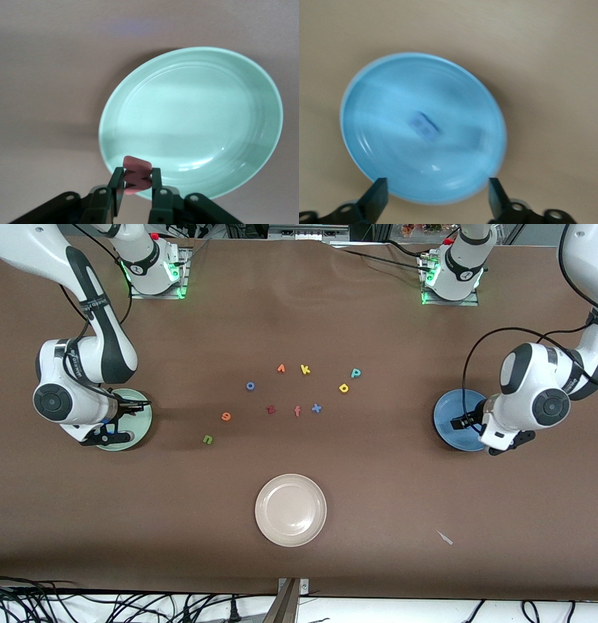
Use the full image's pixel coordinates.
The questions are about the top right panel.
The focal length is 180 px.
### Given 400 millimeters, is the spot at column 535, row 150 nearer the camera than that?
Yes

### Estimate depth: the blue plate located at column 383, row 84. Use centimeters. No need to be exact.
~21 centimeters

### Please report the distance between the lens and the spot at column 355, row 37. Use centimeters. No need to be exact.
~21 centimeters

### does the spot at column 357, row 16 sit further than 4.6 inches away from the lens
Yes

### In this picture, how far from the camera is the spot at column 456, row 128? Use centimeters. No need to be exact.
~23 centimeters

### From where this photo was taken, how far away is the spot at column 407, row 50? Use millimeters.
~205 millimeters

